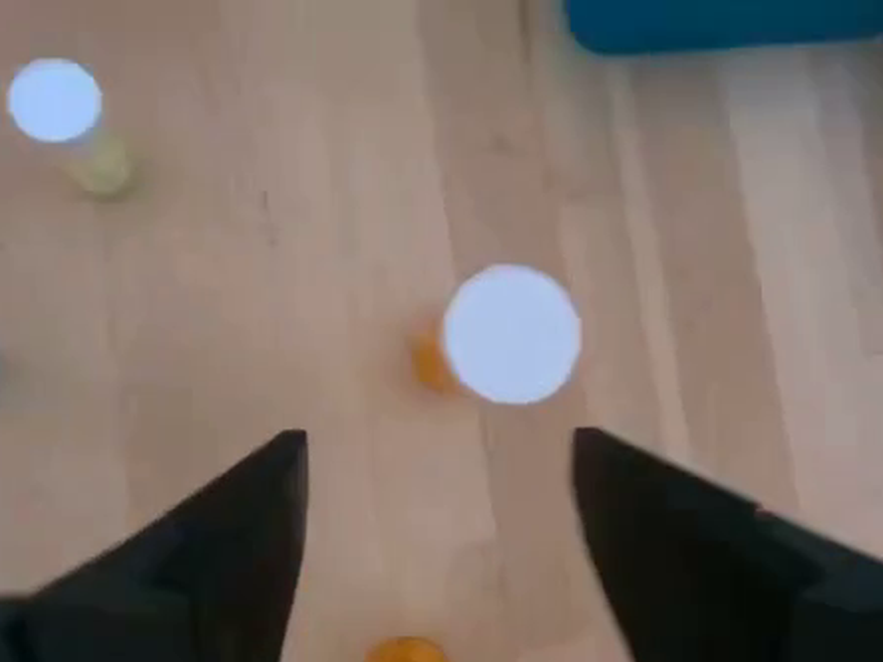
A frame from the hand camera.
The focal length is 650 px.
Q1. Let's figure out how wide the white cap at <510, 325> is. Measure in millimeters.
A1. 44

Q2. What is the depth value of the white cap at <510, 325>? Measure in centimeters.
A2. 20.1

